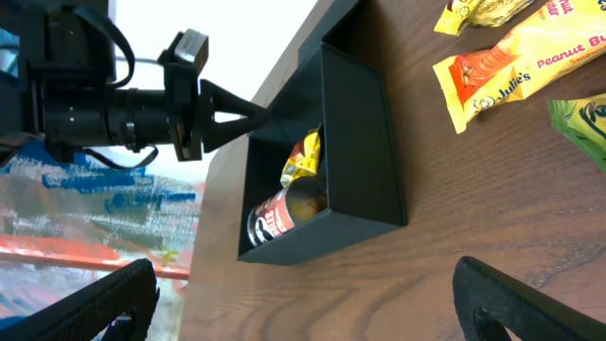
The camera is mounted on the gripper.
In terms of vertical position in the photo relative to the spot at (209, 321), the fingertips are further up.
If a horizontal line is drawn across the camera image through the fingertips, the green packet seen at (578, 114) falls above it.
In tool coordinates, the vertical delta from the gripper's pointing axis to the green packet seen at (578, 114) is 3.4 centimetres up.
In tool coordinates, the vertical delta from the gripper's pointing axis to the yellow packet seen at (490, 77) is 4.3 centimetres up.
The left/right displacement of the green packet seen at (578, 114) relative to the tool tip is 13.4 centimetres right.
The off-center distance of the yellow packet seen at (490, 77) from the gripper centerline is 12.3 centimetres right.
